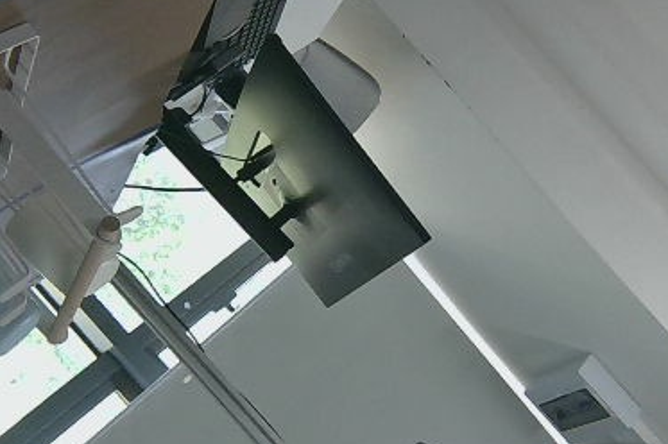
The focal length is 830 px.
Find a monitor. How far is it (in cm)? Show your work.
Position in the image: (292, 176)
Edge pixels: (235, 109), (366, 281)
Size in the image = √((366 - 235)² + (281 - 109)²) = 216 px
Real size ≈ 31.2 cm
Depth = focal length × real size / size in the image = 830 × 31.2 / 216 = 119.9 cm
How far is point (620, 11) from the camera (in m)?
2.681
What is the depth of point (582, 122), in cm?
250.5
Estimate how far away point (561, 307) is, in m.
2.578
